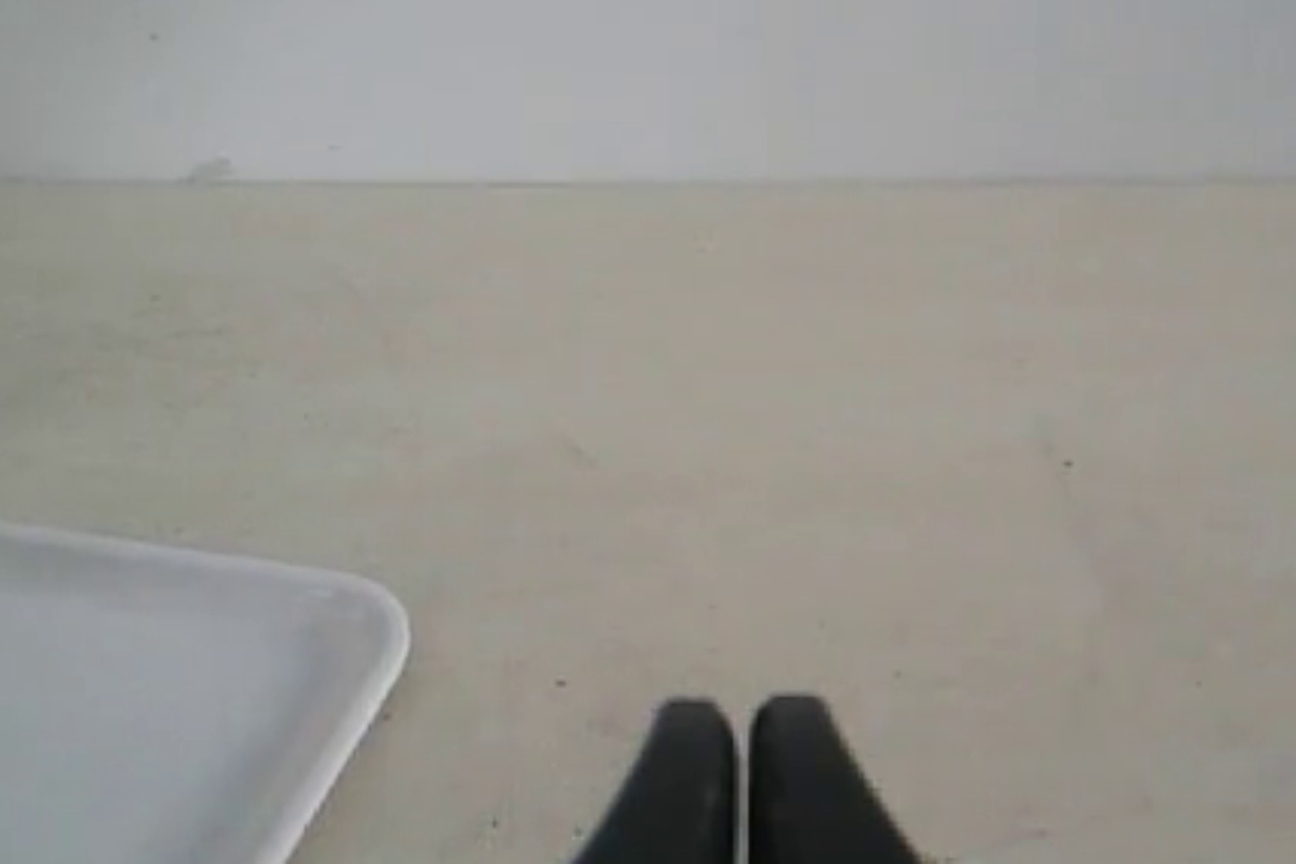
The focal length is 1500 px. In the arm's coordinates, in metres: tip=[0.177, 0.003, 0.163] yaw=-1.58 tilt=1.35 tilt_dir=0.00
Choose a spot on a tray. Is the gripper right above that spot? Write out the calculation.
Tray: pixel (92, 734)
Spot straight below the gripper: below the picture
Error right in the picture ≈ -0.167 m
Error up in the picture ≈ 0.191 m
Picture right, in the arm's axes = (cos(yaw), sin(yaw)) = (cos(-1.58), sin(-1.58)) = (-0.009, -1.000)
Picture up, in the arm's axes = (-sin(yaw), cos(yaw)) = (1.000, -0.009)
Move = error right × picture right + error up × picture up = -0.167 × (-0.009, -1.000) + 0.191 × (1.000, -0.009) = (0.193, 0.165) m
New position = tip + move = (0.177, 0.003) + (0.193, 0.165) = (0.370, 0.168) m
Length of the move = √(0.193² + 0.165²) = 0.254 m
Lined up (within 0.02 m)? 0.254 ≥ 0.02, so no
